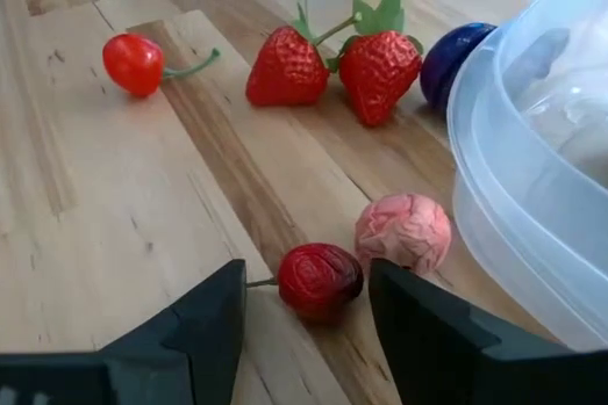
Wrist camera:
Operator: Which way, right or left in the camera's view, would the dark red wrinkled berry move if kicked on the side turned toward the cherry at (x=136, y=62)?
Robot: Right.
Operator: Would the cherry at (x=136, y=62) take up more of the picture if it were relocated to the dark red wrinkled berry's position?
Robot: Yes.
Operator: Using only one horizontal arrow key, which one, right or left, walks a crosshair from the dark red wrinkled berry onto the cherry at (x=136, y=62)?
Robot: Left.
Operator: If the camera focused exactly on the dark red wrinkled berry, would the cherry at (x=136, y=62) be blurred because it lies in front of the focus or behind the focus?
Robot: Behind the focus.
